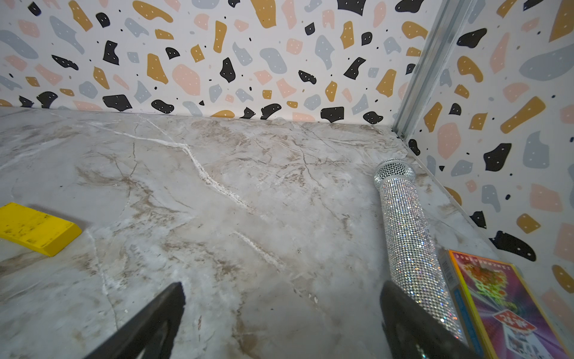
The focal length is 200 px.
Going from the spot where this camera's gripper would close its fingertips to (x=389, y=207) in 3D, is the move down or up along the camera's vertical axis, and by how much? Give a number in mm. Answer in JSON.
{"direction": "up", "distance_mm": 21}

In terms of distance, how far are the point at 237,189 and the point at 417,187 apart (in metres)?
0.271

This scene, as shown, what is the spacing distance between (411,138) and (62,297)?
1.932ft

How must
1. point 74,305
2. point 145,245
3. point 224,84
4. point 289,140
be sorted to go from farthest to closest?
point 224,84
point 289,140
point 145,245
point 74,305

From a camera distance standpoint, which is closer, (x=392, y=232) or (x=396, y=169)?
(x=392, y=232)

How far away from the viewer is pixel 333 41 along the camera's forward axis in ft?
1.308

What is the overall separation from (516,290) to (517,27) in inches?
12.05

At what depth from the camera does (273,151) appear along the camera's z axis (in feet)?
1.165

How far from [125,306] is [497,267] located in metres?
0.335

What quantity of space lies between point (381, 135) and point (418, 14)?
0.695 feet

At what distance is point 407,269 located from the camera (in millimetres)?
167

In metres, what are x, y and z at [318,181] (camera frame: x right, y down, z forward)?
(0.054, 0.004, 0.302)

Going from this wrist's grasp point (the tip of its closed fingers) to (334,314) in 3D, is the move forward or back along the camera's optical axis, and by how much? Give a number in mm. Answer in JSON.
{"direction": "forward", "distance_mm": 78}

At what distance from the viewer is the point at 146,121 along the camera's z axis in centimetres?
40.5

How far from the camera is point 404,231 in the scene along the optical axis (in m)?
0.192

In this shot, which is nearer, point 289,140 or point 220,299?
point 220,299

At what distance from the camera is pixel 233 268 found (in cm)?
19.6

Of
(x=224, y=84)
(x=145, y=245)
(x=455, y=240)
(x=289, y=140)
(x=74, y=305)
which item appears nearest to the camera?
(x=74, y=305)

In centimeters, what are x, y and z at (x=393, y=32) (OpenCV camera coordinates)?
(21.6, -26.4, 39.1)

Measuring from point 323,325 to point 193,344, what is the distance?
0.337ft

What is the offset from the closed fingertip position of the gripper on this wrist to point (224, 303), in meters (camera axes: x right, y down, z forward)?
(-0.051, 0.050, 0.078)

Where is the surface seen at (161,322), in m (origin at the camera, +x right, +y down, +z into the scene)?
(-0.047, 0.053, 0.079)

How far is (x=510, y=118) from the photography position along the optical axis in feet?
0.867

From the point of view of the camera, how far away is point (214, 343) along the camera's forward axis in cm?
15.4

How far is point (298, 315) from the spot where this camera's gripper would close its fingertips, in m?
0.096

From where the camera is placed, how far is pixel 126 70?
0.419 m

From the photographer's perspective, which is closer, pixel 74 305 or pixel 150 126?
pixel 74 305
